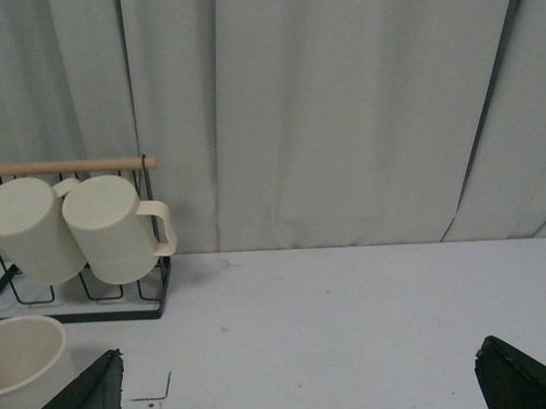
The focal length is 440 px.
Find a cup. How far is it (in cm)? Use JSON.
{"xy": [105, 215], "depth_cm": 42.1}
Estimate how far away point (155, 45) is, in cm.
46.3
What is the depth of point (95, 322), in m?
0.52
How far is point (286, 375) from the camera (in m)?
0.44
